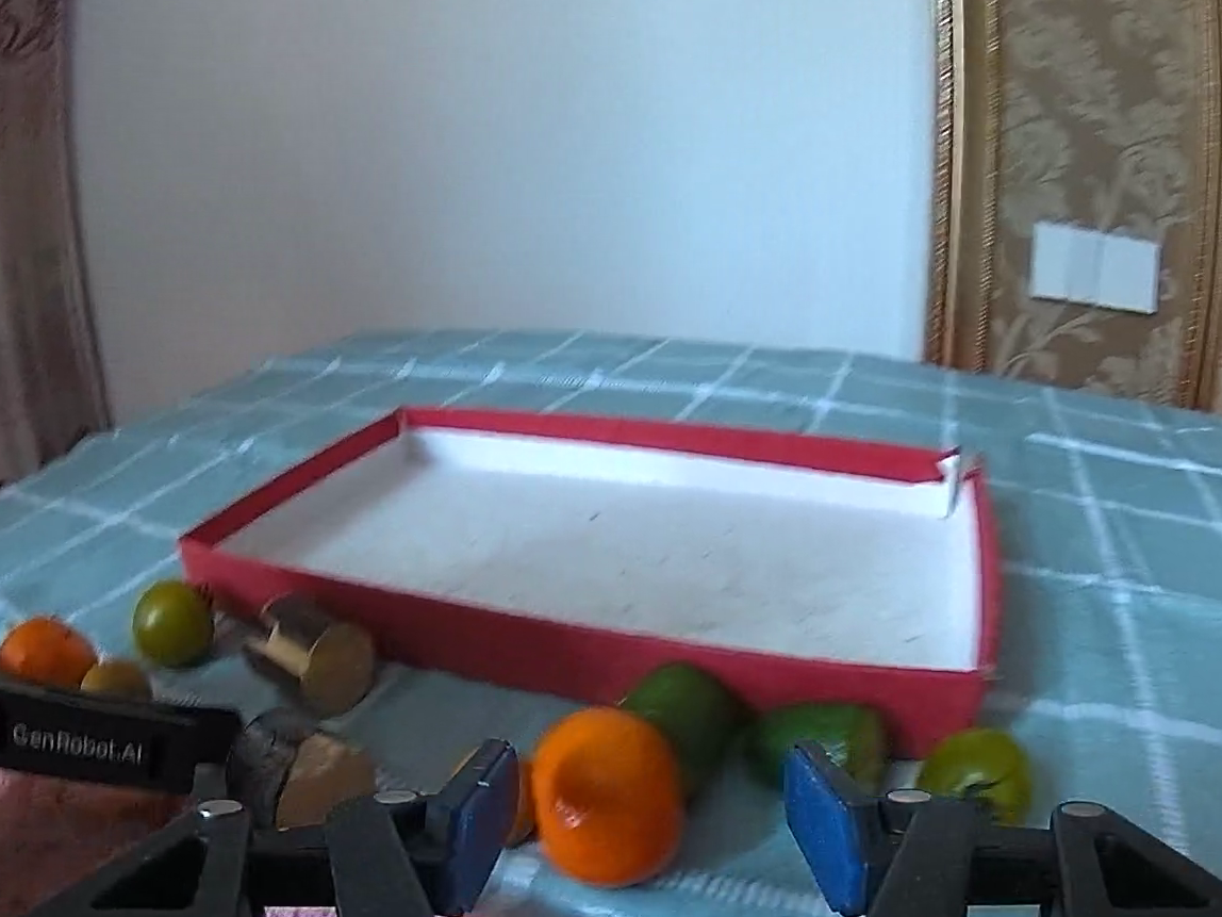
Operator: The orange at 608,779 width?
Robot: 3.5 centimetres.
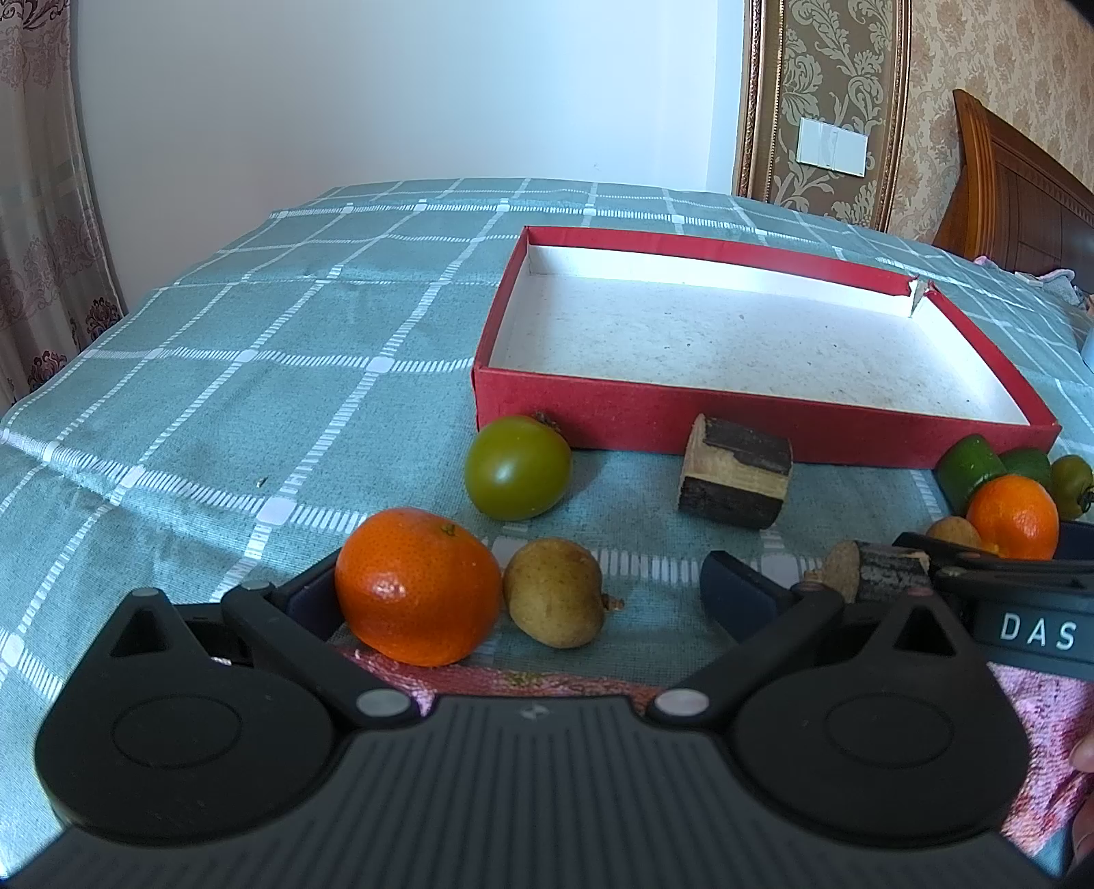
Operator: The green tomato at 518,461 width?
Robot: 3.3 centimetres.
